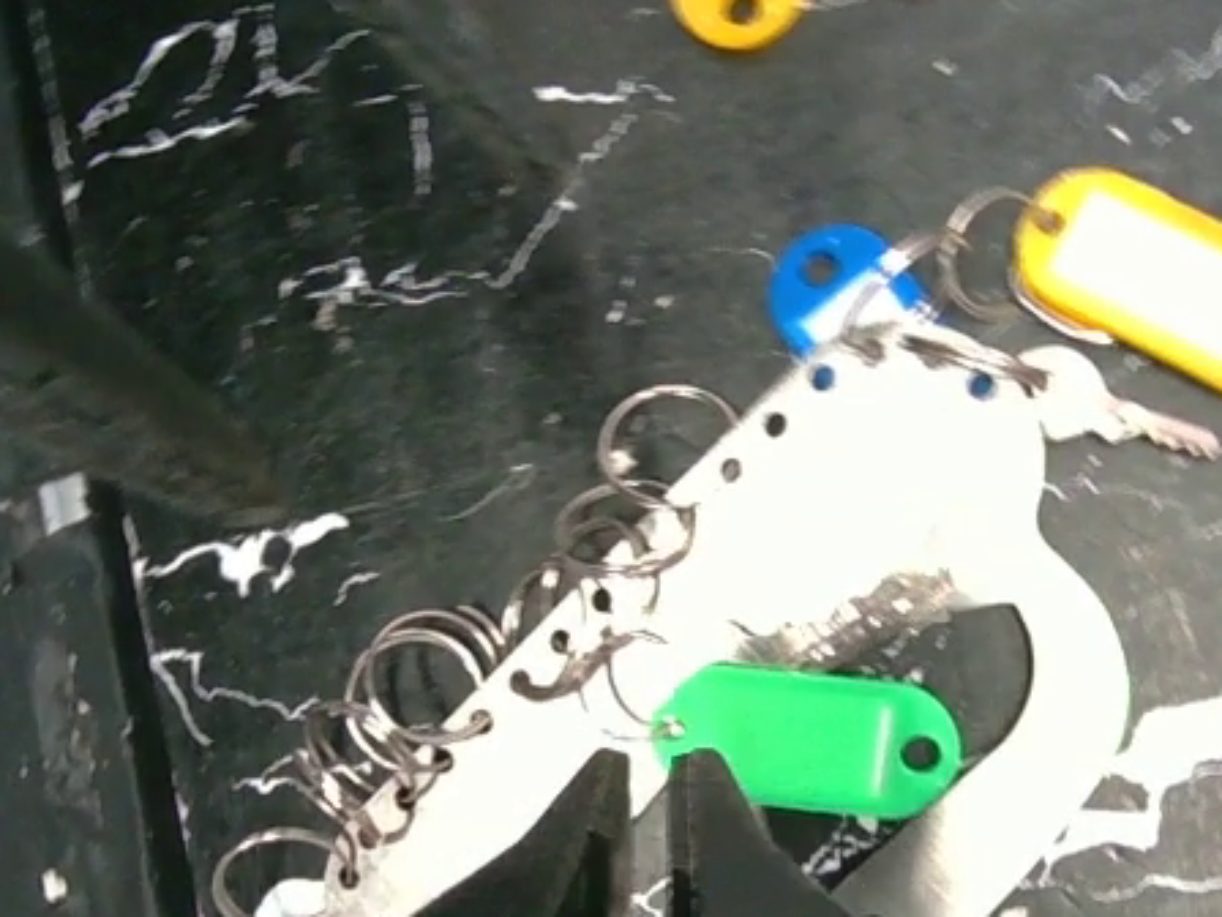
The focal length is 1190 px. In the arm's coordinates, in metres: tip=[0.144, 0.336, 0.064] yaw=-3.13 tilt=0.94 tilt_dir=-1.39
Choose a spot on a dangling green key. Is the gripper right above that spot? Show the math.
Dangling green key: at (838, 743)
Spot straight below the gripper: (650, 773)
Error right in the image ≈ 0.020 m
Error up in the image ≈ 0.003 m
Image right, in the arm's axes = (cos(yaw), sin(yaw)) = (cos(-3.13), sin(-3.13)) = (-1.000, -0.012)
Image up, in the arm's axes = (-sin(yaw), cos(yaw)) = (0.012, -1.000)
Move = error right × image right + error up × image up = 0.020 × (-1.000, -0.012) + 0.003 × (0.012, -1.000) = (-0.020, -0.003) m
Goal = tip + move = (0.144, 0.336) + (-0.020, -0.003) = (0.124, 0.333) m
Distance to move = √((-0.020)² + (-0.003)²) = 0.02022 m
Lined up (within 0.02 m)? 0.02022 ≥ 0.02, so no
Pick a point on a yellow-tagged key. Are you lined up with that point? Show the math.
Yellow-tagged key: at (1144, 268)
Spot straight below the gripper: (650, 773)
Error right in the image ≈ 0.067 m
Error up in the image ≈ 0.073 m
Image right, in the arm's axes = (cos(yaw), sin(yaw)) = (cos(-3.13), sin(-3.13)) = (-1.000, -0.012)
Image up, in the arm's axes = (-sin(yaw), cos(yaw)) = (0.012, -1.000)
Move = error right × image right + error up × image up = 0.067 × (-1.000, -0.012) + 0.073 × (0.012, -1.000) = (-0.066, -0.074) m
Goal = tip + move = (0.144, 0.336) + (-0.066, -0.074) = (0.078, 0.262) m
Distance to move = √((-0.066)² + (-0.074)²) = 0.099 m
Lined up (within 0.02 m)? 0.099 ≥ 0.02, so no
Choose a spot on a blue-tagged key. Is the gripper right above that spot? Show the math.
Blue-tagged key: at (838, 260)
Spot straight below the gripper: (650, 773)
Error right in the image ≈ 0.021 m
Error up in the image ≈ 0.080 m
Image right, in the arm's axes = (cos(yaw), sin(yaw)) = (cos(-3.13), sin(-3.13)) = (-1.000, -0.012)
Image up, in the arm's axes = (-sin(yaw), cos(yaw)) = (0.012, -1.000)
Move = error right × image right + error up × image up = 0.021 × (-1.000, -0.012) + 0.080 × (0.012, -1.000) = (-0.020, -0.080) m
Goal = tip + move = (0.144, 0.336) + (-0.020, -0.080) = (0.124, 0.256) m
Distance to move = √((-0.020)² + (-0.080)²) = 0.082 m
Lined up (within 0.02 m)? 0.082 ≥ 0.02, so no
